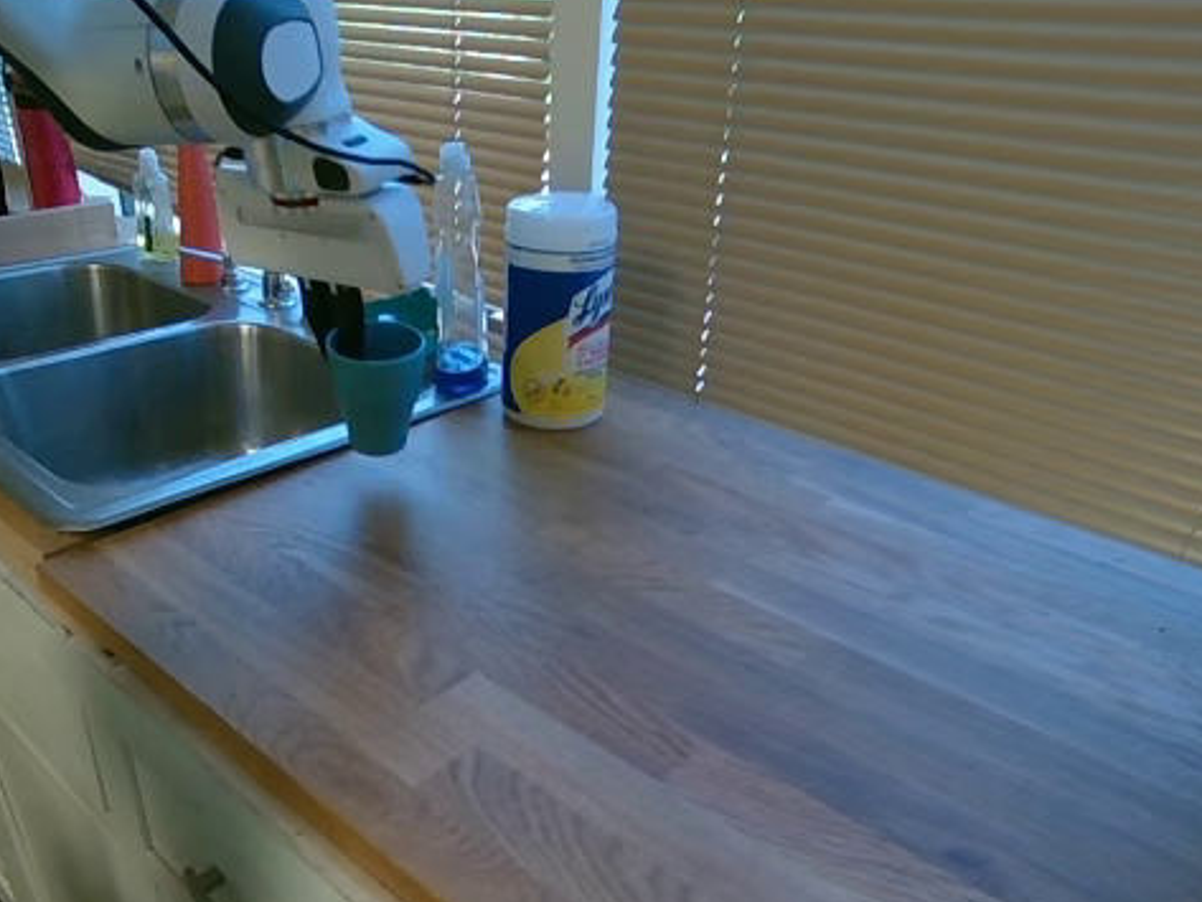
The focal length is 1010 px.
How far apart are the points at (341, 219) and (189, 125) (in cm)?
14.4
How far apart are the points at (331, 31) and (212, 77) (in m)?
0.135
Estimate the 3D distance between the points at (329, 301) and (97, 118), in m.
0.224
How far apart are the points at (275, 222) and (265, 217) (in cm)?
1.3
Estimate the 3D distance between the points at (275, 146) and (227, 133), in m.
0.080
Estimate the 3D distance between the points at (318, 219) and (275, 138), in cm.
7.1
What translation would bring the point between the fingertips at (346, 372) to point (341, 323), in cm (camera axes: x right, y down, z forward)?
0.2, -3.1, -4.6
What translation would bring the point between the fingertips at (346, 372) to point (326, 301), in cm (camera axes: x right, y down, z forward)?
-1.0, -4.9, -5.1
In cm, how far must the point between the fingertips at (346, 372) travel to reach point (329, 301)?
7.2
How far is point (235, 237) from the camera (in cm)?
84.1
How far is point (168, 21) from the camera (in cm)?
61.0
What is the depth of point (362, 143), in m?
0.728
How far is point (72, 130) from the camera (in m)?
0.674
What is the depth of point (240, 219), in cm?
82.6
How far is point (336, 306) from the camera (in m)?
0.827
